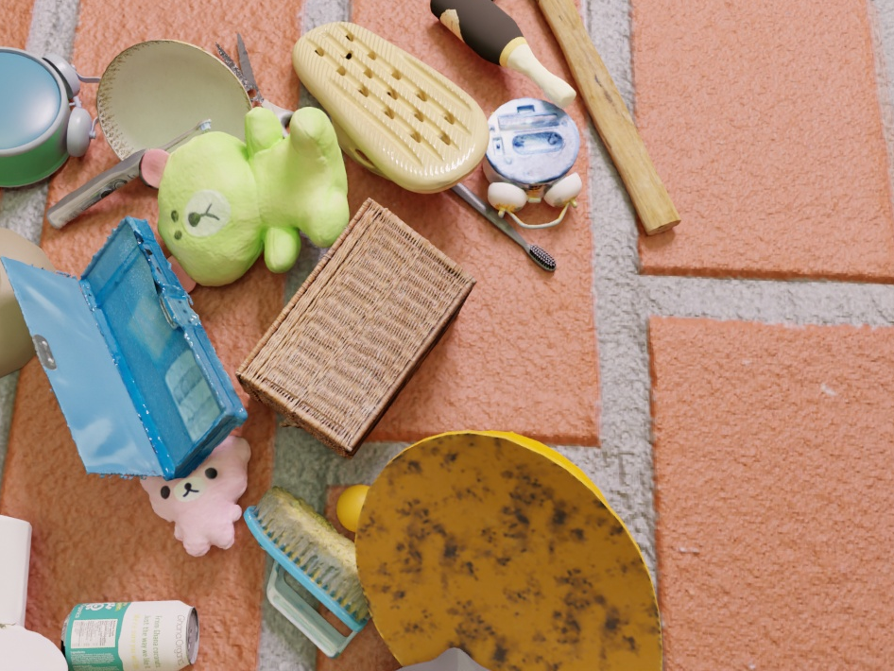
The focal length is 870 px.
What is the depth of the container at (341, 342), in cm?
73.7
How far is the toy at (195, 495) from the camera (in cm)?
73.1
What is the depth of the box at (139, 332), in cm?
70.9
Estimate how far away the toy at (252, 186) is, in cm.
77.3
